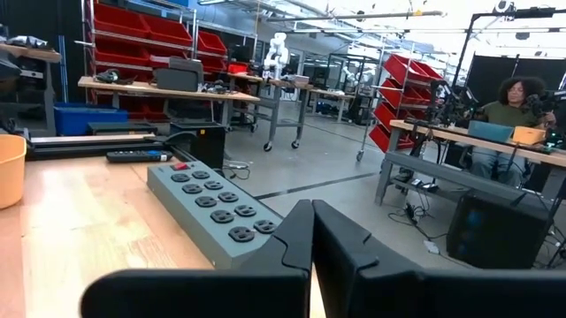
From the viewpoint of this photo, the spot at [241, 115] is 453 cm away.
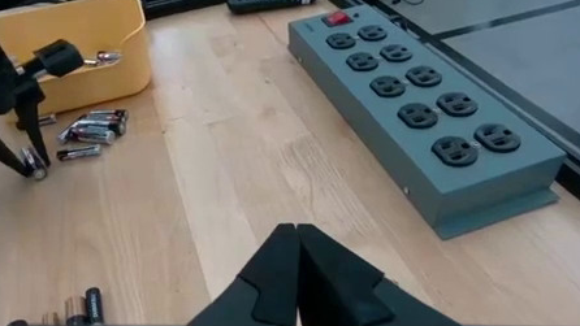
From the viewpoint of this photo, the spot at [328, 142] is 41 cm away.
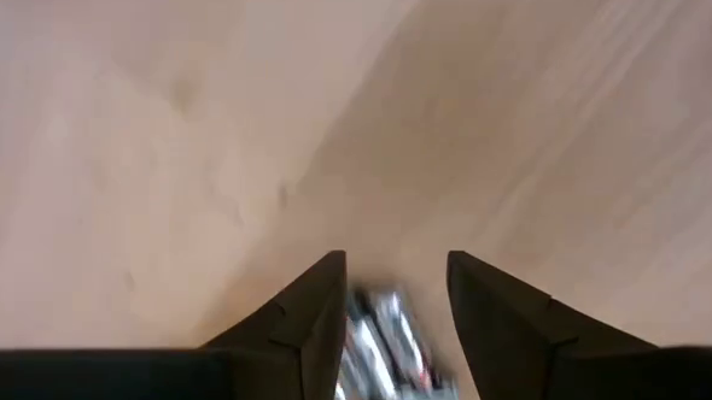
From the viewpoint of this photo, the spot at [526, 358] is 7 cm away.
